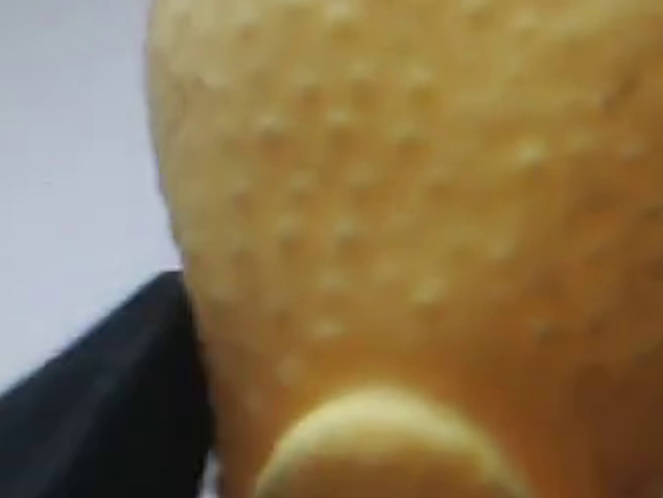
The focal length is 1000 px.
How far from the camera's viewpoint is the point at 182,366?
0.107 m

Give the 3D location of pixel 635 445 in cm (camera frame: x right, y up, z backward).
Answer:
(2.6, -1.7, -8.8)

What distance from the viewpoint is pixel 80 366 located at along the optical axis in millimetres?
95

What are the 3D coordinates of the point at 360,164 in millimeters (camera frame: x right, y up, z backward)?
(2, 7, -88)

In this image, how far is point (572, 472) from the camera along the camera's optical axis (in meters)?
0.087

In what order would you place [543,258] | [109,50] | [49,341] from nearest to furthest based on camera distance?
[543,258] < [49,341] < [109,50]

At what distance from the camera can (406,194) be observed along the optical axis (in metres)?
0.087

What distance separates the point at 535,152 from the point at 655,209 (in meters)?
0.011

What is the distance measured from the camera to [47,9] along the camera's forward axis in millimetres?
668

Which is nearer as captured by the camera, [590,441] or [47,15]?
[590,441]

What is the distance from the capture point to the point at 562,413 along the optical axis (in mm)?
85

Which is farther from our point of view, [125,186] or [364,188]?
[125,186]

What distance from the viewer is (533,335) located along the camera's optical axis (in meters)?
0.084

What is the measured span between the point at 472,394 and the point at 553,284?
0.011 m

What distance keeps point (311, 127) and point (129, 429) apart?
3.1cm

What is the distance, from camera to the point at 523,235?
0.084m

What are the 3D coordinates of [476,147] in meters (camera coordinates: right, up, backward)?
(0.012, 0.008, -0.085)

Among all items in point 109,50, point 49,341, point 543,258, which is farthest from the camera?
point 109,50

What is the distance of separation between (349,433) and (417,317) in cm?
1.1

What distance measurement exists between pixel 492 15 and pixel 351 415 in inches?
1.39

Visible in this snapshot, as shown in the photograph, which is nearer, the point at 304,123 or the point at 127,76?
the point at 304,123

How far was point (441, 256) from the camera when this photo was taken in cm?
8.6
